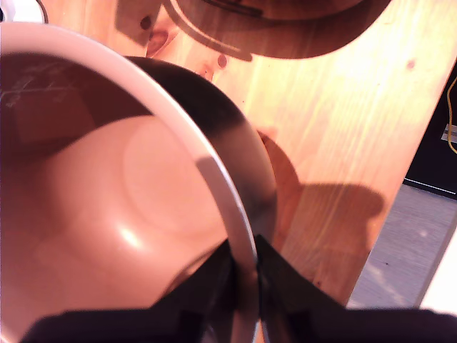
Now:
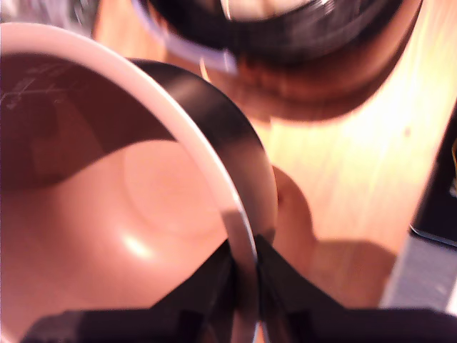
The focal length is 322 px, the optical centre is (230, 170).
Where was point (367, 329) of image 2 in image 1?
on the gripper
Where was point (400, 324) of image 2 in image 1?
on the gripper
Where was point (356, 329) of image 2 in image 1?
on the gripper
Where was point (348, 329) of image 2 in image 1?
on the gripper
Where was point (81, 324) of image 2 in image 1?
on the gripper
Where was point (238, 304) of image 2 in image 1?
on the gripper
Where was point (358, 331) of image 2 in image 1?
on the gripper
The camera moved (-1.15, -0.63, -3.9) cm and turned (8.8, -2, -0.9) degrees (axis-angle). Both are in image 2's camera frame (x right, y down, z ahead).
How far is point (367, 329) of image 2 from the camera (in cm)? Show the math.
Match in image 1: it moves with the camera, so can't triangulate
Estimated depth ≈ 5.3 cm
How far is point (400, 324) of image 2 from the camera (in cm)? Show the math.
Match in image 1: it moves with the camera, so can't triangulate
Estimated depth ≈ 5.3 cm
